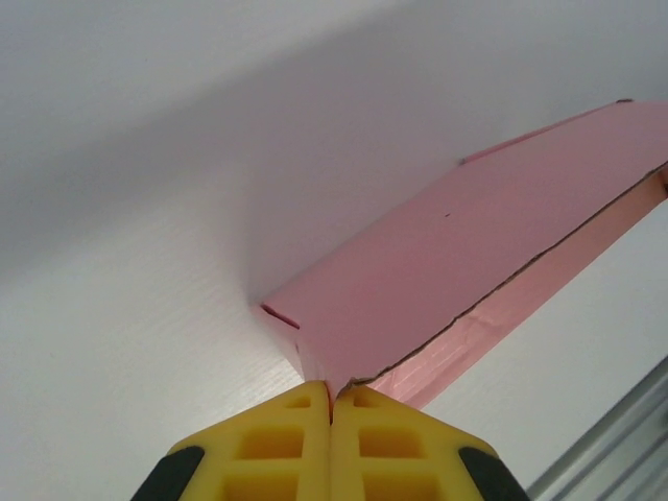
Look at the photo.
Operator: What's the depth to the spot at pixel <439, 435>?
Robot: about 2.6 in
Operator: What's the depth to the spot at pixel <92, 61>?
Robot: about 7.0 in
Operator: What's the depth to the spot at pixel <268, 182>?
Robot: about 8.2 in
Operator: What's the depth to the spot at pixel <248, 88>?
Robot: about 8.0 in
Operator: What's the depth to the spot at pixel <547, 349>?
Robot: about 10.7 in
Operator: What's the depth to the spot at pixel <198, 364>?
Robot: about 7.9 in
